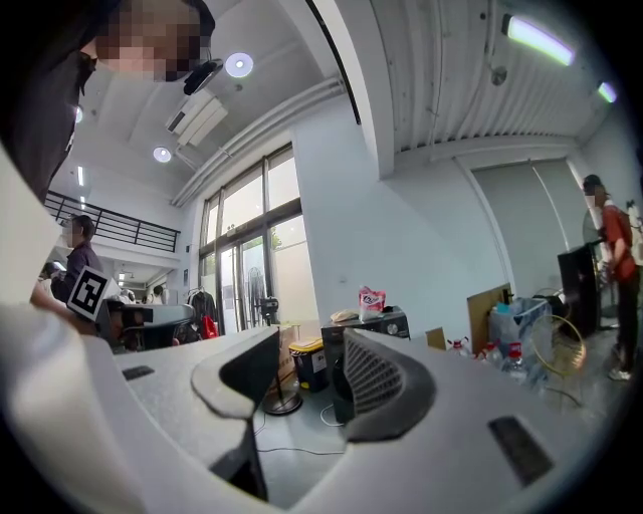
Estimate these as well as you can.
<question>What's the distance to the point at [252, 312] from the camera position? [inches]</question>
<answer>Approximately 106.9 inches.</answer>
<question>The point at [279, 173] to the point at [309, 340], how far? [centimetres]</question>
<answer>Roughly 323.1 centimetres in a straight line.</answer>
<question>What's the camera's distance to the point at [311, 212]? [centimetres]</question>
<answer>Approximately 214.2 centimetres.</answer>
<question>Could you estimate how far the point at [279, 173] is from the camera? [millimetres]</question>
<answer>Somewhere near 3036 millimetres.</answer>
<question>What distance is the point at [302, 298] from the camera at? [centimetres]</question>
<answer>The camera is 233.5 centimetres from the point at [302, 298].</answer>
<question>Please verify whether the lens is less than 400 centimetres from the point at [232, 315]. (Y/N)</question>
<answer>Y.</answer>
